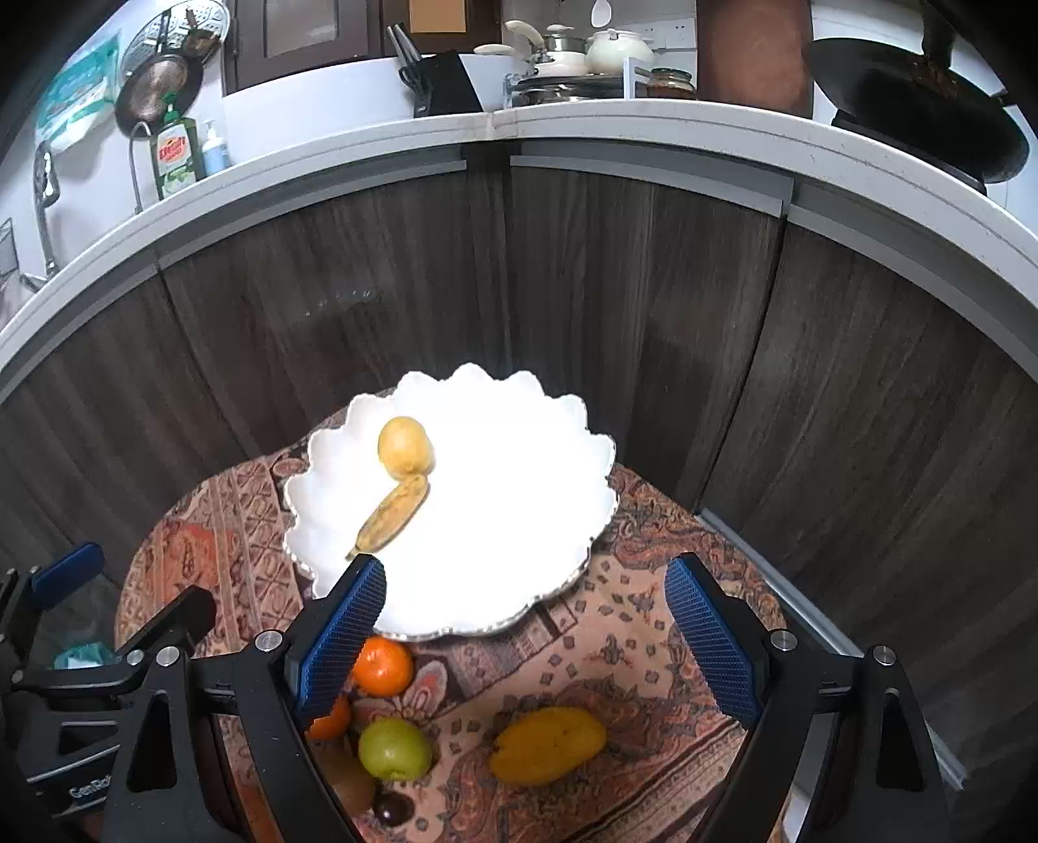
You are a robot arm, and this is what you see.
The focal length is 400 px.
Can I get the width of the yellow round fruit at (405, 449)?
51mm

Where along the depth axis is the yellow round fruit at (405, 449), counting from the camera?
366mm

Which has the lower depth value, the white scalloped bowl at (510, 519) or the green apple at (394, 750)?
the green apple

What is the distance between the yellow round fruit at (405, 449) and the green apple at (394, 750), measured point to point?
261mm

